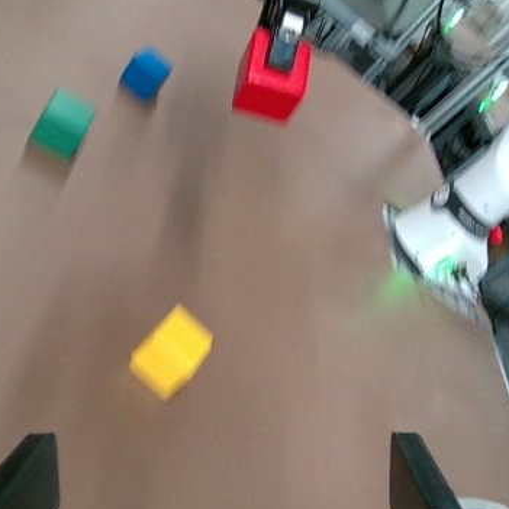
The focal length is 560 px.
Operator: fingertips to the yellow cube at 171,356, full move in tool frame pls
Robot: left: 2.9 in, down: 3.4 in, forward: 14.1 in
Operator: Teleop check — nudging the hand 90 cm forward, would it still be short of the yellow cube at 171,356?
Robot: no
